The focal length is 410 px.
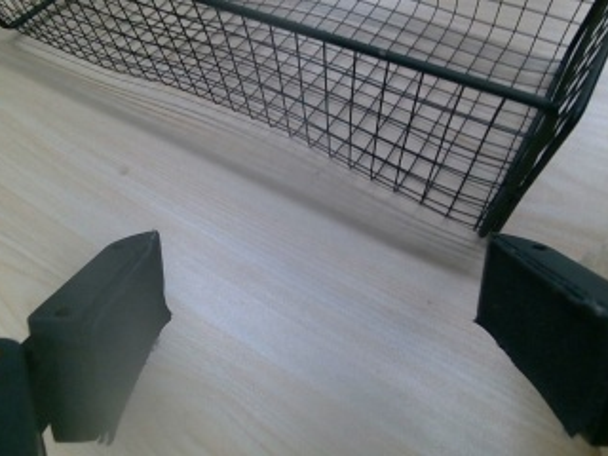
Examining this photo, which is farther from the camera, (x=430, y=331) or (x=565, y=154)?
(x=565, y=154)

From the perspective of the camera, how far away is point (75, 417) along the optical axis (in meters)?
0.068

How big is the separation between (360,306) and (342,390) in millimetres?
35

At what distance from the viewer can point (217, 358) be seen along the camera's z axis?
16.7 centimetres

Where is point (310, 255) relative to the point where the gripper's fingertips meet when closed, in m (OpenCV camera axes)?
(-0.001, 0.006, 0.077)

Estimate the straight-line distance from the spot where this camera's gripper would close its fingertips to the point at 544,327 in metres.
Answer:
0.054

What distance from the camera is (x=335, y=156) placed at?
0.716 feet

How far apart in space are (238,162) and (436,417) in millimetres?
151

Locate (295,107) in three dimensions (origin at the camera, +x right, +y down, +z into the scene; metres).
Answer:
(-0.005, -0.070, 0.241)

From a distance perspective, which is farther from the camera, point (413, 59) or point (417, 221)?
point (417, 221)

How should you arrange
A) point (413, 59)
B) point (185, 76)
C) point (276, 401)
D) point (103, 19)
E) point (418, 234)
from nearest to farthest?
1. point (413, 59)
2. point (276, 401)
3. point (418, 234)
4. point (185, 76)
5. point (103, 19)

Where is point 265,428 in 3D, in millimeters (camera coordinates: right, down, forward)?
(-15, 74, 152)

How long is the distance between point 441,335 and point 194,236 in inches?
4.68

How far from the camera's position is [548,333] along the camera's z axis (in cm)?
8.2

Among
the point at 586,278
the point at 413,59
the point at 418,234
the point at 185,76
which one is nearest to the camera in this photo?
the point at 586,278

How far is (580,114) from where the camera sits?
0.401ft

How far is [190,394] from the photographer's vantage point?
0.525ft

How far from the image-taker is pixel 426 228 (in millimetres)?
193

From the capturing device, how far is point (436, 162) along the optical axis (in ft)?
0.671

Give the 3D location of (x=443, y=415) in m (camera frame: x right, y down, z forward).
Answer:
(0.050, 0.068, 0.152)

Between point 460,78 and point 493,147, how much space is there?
99 mm

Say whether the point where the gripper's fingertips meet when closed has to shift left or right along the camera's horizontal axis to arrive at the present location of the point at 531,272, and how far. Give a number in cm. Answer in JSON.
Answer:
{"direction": "right", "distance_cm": 4.3}

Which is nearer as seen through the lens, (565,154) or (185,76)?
(565,154)

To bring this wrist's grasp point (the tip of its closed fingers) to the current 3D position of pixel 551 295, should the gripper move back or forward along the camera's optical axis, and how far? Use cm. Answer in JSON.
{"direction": "back", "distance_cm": 3.2}

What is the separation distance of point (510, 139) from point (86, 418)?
0.220 meters

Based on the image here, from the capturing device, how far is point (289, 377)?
0.161 metres

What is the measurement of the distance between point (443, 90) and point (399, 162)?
61 mm
